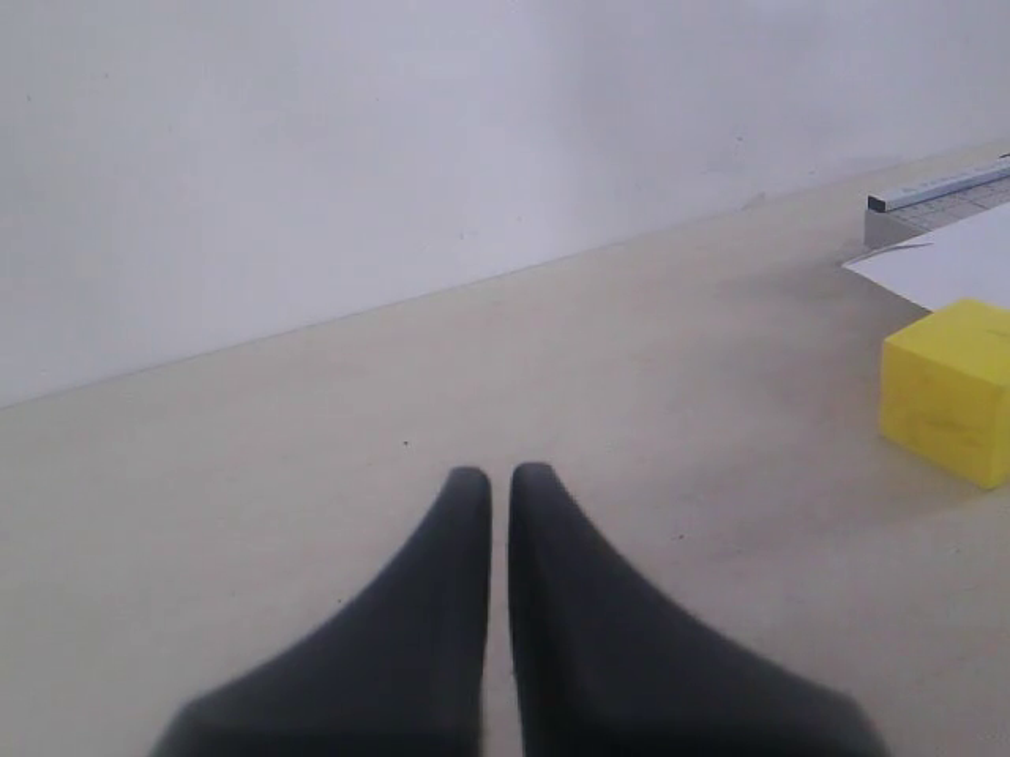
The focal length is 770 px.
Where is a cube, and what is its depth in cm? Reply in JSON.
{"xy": [950, 390], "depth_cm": 36.5}
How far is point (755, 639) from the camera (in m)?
0.318
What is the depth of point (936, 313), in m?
0.399
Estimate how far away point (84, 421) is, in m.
0.587
